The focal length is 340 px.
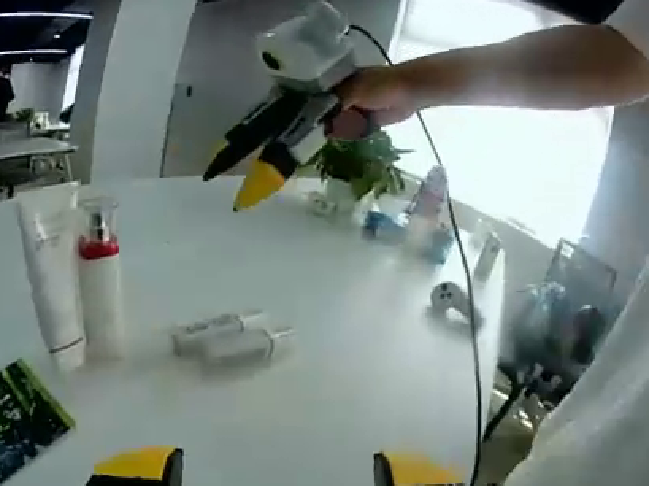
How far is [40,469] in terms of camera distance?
0.141 m

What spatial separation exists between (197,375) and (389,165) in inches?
37.36

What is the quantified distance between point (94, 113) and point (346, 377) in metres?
2.713

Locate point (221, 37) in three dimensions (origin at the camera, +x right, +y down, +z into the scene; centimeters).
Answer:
(-96.4, -218.7, 289.9)

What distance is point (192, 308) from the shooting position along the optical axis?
1.362 feet

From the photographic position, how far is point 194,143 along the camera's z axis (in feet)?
10.522

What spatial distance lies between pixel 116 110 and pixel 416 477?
2890 mm

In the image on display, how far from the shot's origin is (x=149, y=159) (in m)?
2.614

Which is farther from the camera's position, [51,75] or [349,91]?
[51,75]

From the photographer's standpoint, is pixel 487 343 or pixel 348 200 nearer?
pixel 487 343

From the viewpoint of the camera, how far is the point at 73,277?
238 mm

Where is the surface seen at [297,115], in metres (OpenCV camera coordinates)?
(-0.023, -0.125, 0.310)

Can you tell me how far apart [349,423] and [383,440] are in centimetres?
4.0

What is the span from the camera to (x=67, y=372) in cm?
24.3

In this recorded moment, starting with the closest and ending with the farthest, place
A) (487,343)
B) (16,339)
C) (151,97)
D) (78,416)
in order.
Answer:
(78,416), (16,339), (487,343), (151,97)

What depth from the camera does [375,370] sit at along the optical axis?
15.67 inches

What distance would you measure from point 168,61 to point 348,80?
2.836m

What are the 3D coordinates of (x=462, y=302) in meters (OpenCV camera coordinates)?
(0.270, 0.106, 0.606)

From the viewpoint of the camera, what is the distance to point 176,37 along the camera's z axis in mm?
2298

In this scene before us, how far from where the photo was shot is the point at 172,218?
2.390 feet

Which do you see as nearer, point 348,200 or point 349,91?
point 349,91

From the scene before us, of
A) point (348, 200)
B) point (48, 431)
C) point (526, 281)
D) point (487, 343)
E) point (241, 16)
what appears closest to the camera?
point (48, 431)

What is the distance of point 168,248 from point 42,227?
37.8 cm
